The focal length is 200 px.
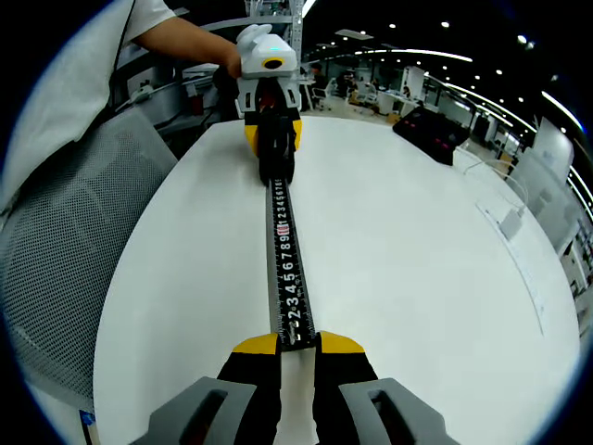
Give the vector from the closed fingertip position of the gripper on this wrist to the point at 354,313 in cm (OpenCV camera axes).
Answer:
(3.8, -0.2, 1.2)

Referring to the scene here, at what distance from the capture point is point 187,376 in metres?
0.096

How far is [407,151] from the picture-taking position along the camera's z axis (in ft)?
1.304

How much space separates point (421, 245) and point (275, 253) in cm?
15.5

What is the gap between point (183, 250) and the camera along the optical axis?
0.557ft

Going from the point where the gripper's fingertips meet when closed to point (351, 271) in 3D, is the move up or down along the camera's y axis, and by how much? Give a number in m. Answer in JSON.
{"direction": "up", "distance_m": 0.031}

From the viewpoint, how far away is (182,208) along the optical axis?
0.220m

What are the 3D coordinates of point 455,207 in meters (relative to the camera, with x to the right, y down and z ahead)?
(0.260, -0.047, 0.248)

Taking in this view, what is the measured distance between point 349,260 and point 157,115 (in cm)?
147.4

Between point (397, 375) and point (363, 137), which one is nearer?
point (397, 375)

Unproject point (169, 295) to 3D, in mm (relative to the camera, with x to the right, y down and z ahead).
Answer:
(-112, 51, 137)

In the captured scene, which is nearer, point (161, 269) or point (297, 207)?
point (161, 269)

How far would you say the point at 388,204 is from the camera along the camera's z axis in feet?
0.776

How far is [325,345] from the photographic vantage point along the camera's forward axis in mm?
87

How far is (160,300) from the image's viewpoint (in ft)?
0.434

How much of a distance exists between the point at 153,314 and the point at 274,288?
0.111 metres

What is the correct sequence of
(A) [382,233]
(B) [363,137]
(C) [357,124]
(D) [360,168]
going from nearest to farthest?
(A) [382,233] < (D) [360,168] < (B) [363,137] < (C) [357,124]

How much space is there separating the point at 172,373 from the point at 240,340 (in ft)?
0.207

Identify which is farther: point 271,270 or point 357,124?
point 357,124

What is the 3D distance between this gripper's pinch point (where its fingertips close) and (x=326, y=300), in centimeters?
2.8

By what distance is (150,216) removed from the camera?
0.208 metres

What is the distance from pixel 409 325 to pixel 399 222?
127mm

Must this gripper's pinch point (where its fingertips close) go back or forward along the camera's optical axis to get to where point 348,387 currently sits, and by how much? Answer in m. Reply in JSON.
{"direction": "back", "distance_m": 0.073}

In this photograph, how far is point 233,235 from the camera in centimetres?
18.8

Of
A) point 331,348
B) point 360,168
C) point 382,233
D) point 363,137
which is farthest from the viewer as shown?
point 363,137

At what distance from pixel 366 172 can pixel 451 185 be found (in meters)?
0.201

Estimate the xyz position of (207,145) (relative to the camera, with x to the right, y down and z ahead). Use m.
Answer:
(-0.211, -0.208, 0.381)
